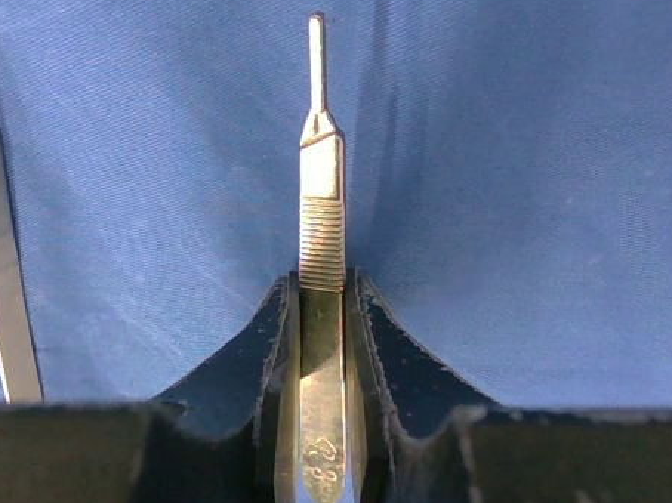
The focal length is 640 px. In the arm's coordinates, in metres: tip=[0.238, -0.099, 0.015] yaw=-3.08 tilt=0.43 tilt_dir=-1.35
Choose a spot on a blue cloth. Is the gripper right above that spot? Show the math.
Blue cloth: pixel (646, 65)
Going straight down, the gripper lands at: (324, 288)
Gap right in the picture ≈ 0.063 m
Gap up in the picture ≈ 0.052 m
Picture right, in the arm's axes = (cos(yaw), sin(yaw)) = (cos(-3.08), sin(-3.08)) = (-0.998, -0.062)
Picture up, in the arm's axes = (-sin(yaw), cos(yaw)) = (0.062, -0.998)
Move = gap right × picture right + gap up × picture up = 0.063 × (-0.998, -0.062) + 0.052 × (0.062, -0.998) = (-0.060, -0.056) m
Goal = tip + move = (0.238, -0.099) + (-0.060, -0.056) = (0.178, -0.155) m
Length of the move = √((-0.060)² + (-0.056)²) = 0.082 m
Lined up (within 0.02 m)? 0.082 ≥ 0.02, so no
